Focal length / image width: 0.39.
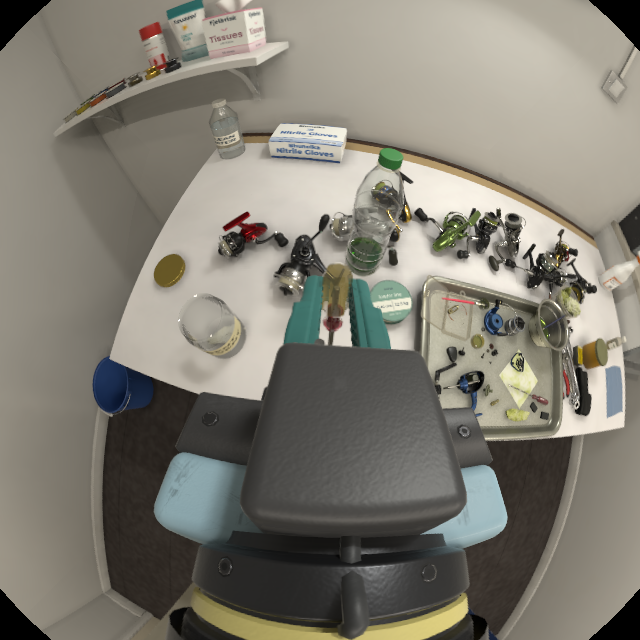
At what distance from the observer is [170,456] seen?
1.021 meters

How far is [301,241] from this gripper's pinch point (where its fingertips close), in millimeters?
346

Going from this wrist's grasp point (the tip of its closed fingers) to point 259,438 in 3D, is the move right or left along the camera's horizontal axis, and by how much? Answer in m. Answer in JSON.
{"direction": "left", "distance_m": 0.019}

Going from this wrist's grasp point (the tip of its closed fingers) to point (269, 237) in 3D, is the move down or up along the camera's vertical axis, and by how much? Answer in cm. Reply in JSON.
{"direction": "up", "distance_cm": 15.8}

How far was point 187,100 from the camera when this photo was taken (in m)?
0.564

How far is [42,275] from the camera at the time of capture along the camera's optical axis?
57.9 cm

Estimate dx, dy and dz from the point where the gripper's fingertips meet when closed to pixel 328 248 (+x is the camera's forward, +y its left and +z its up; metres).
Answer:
(0.364, -0.008, 0.134)

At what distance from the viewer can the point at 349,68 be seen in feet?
1.483

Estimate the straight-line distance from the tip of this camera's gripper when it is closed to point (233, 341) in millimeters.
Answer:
291

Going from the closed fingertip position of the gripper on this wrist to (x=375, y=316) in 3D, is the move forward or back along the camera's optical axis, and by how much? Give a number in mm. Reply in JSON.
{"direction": "back", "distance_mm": 44}

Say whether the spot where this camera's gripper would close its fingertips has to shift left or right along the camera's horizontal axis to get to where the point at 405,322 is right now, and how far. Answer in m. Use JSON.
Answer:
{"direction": "right", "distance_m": 0.158}

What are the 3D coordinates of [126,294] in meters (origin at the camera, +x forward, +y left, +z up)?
(1.177, 1.144, 0.151)

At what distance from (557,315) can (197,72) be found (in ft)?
3.418

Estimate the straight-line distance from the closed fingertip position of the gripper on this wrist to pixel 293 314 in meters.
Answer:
0.055

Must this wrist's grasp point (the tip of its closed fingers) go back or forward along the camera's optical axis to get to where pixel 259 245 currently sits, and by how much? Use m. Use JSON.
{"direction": "forward", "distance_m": 0.367}

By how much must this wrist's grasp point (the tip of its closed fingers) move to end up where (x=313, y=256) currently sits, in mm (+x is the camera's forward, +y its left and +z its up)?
(313, 23, 103)

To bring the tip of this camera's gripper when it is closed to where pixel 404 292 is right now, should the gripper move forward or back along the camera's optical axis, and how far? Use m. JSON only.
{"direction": "forward", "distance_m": 0.307}

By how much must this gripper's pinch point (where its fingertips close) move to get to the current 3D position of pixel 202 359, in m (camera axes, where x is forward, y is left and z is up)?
(0.283, 0.240, -0.098)

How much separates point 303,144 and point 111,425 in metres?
1.706

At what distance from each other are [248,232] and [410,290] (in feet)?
1.184
